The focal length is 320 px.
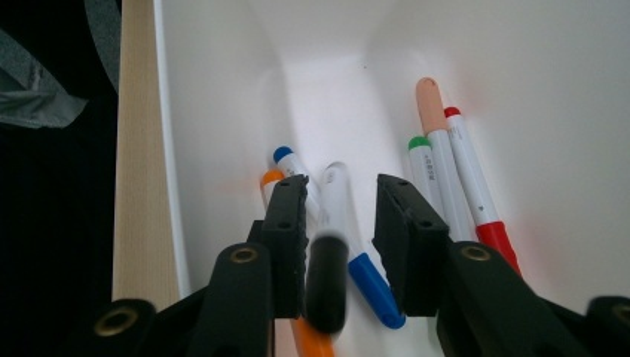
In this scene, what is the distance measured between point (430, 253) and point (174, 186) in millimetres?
62

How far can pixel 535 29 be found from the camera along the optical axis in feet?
0.57

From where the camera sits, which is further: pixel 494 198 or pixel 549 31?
pixel 494 198

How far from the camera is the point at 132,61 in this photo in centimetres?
26.0

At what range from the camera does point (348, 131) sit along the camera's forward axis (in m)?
0.24

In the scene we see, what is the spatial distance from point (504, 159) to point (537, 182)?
1.04 inches

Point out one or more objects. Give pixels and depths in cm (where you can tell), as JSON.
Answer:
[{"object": "black-capped marker", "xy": [326, 280]}, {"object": "blue-capped marker", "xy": [370, 287], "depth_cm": 18.7}]

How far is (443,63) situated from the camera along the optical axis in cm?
24.3

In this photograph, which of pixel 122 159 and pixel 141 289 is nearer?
pixel 141 289

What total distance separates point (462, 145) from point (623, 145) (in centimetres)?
8.6

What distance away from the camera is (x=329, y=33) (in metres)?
0.24

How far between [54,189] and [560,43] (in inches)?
14.67

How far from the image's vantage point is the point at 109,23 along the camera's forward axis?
35.0 cm

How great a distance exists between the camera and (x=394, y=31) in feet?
0.81

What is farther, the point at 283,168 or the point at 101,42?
the point at 101,42

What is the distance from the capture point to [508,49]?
0.635ft

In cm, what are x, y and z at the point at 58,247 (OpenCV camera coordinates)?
(-20.3, 5.4, 25.4)

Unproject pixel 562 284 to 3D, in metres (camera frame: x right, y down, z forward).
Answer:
(0.146, 0.062, 0.188)
